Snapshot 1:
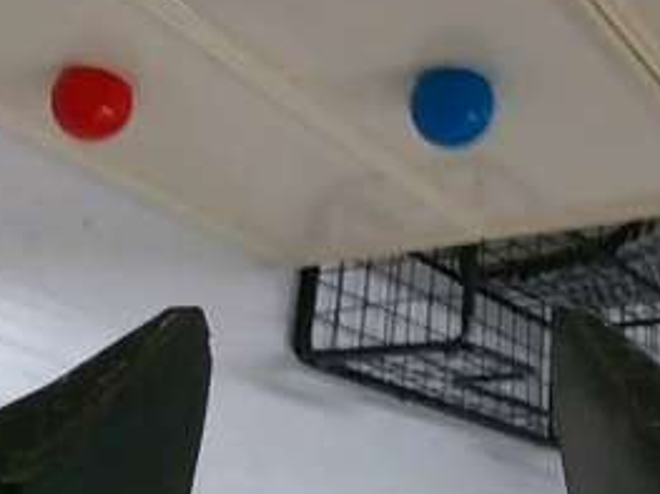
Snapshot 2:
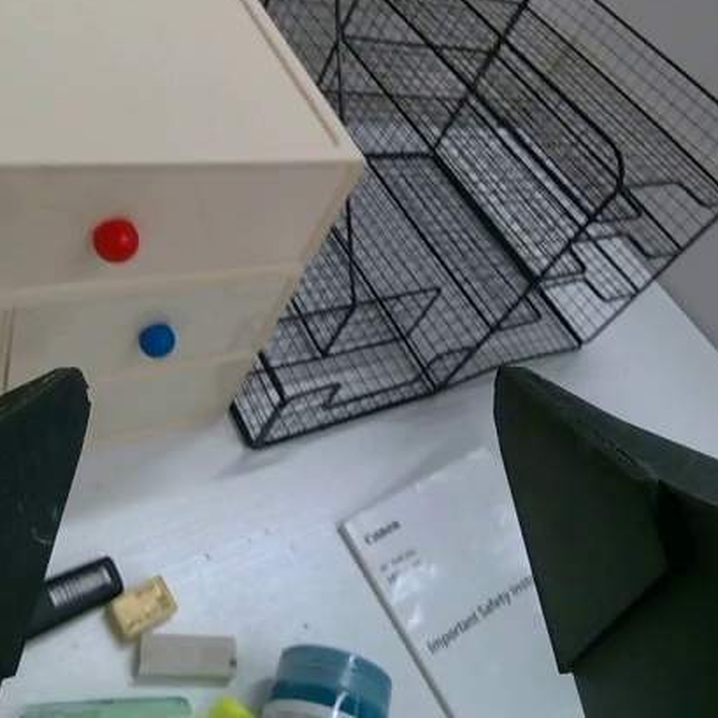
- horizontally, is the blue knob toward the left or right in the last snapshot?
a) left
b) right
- a
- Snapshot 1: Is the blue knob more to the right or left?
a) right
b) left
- a
